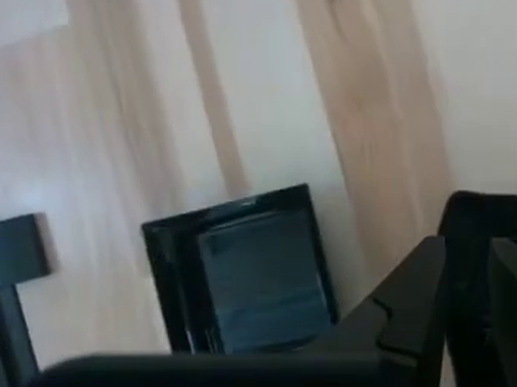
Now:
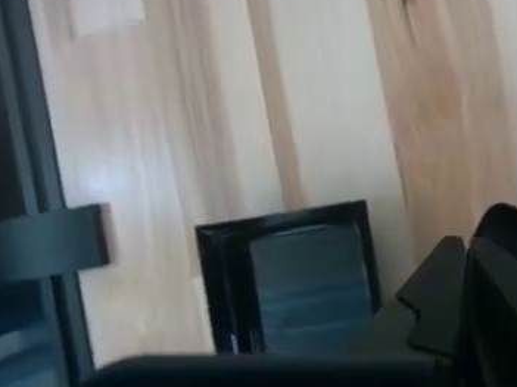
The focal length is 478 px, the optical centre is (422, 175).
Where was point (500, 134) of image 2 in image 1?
[428, 116]
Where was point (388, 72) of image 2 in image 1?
[320, 65]
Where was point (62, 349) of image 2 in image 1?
[2, 367]
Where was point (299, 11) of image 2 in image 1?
[231, 11]
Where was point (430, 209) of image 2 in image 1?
[369, 190]
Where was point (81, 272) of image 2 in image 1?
[19, 286]
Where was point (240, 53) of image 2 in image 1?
[174, 55]
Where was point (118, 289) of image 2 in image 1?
[62, 298]
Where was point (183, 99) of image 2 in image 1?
[118, 103]
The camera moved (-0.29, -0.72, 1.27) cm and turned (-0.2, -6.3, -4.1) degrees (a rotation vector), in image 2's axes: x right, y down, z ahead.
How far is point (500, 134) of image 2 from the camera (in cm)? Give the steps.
In image 1: (428, 116)
Lens distortion: small
Without the rotation = (428, 116) rotated by (0.2, 6.3, 4.1) degrees = (485, 116)
Disparity in y = 116 - 134 = -18 px
Pixels from centre = 116 - 175 = -59 px
Depth = (focal length * move down - pixels from centre * move ahead) / disparity = (478 * (-0.72) - (-59) * 1.27) / (-18) = (-344.16 - (-74.93)) / (-18) = -269.23 / (-18) = 15.0 cm
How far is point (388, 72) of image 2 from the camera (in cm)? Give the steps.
In image 1: (320, 65)
Lens distortion: small
Without the rotation = (320, 65) rotated by (0.2, 6.3, 4.1) degrees = (382, 60)
Disparity in y = 60 - 72 = -12 px
Pixels from centre = 60 - 175 = -115 px
Depth = (focal length * move down - pixels from centre * move ahead) / disparity = (478 * (-0.72) - (-115) * 1.27) / (-12) = (-344.16 - (-146.05)) / (-12) = -198.11 / (-12) = 16.5 cm
